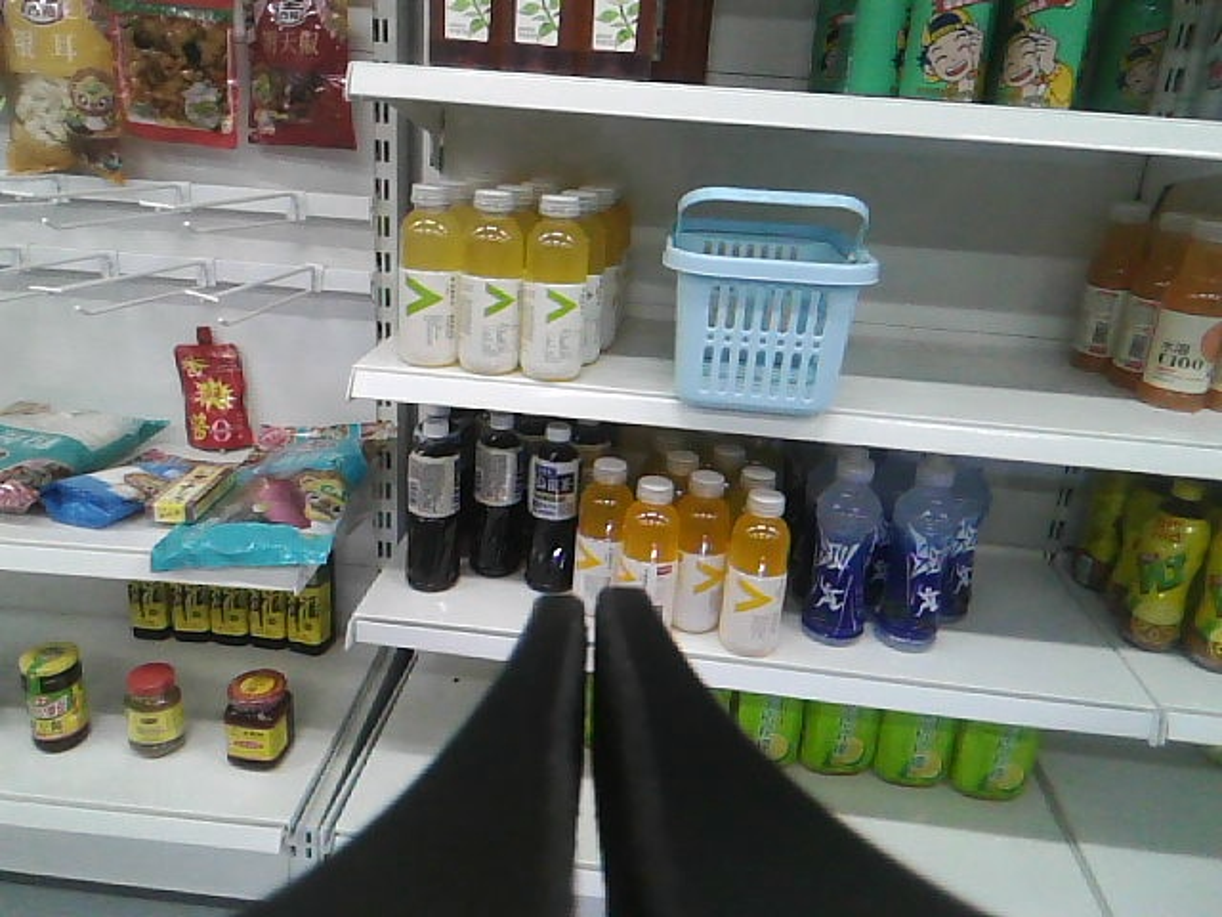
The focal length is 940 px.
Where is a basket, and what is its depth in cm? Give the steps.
Location: (766, 297)
Edges: (678, 295), (855, 307)
Size in pixels = √((855 − 678)² + (307 − 295)²) = 177 px
Real size ≈ 16.1 cm
Distance = focal length × real size ÷ size in pixels = 940 × 16.1 ÷ 177 = 85.5 cm
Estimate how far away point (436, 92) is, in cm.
86.0
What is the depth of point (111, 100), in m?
1.17
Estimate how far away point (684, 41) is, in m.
1.09
